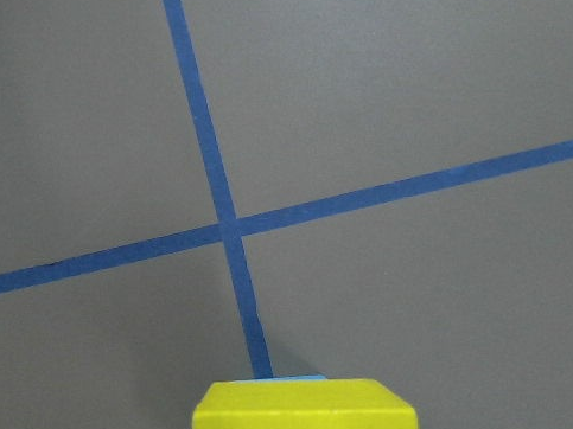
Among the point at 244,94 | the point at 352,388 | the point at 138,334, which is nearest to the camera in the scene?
the point at 352,388

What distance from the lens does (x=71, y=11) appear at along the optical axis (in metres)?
0.306

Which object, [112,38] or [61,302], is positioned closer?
[61,302]

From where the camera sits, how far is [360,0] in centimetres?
31.3

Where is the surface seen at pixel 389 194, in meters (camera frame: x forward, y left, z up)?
(0.297, -0.055, 0.010)

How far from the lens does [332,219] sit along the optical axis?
294 millimetres

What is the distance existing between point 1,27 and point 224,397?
0.861ft

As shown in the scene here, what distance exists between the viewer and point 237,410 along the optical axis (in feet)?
0.442

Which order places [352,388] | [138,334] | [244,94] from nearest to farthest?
[352,388]
[138,334]
[244,94]

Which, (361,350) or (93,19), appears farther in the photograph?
(93,19)

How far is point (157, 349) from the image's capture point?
0.921ft

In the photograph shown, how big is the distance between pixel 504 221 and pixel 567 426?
10.7cm

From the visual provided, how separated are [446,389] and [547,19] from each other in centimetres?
21.2

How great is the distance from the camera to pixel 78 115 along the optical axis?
29.7 centimetres

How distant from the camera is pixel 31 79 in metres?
0.299

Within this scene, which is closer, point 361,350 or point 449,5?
point 361,350

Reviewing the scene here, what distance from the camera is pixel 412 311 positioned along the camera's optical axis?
0.948 feet

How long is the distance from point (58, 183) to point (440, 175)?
0.206m

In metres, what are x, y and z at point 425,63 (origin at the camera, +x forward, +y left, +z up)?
(0.309, -0.077, 0.084)

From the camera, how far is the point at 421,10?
0.314 m

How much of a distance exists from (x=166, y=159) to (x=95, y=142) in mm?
40

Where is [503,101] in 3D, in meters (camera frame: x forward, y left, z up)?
(0.308, -0.119, 0.062)

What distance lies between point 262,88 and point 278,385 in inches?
7.31
